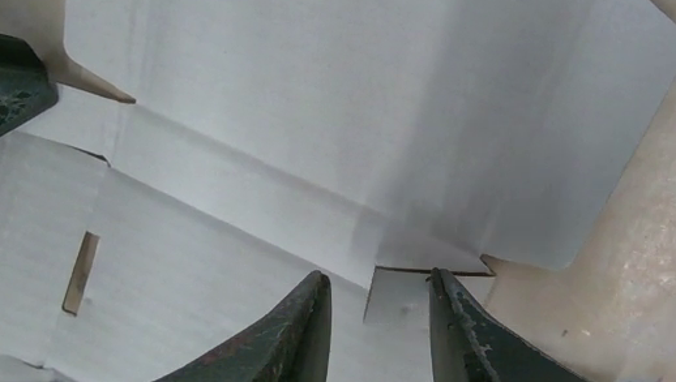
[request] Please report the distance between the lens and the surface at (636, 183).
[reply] 13.0 centimeters
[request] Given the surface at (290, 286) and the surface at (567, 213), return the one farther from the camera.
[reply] the surface at (290, 286)
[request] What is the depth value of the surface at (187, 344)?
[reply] 19.6 centimeters
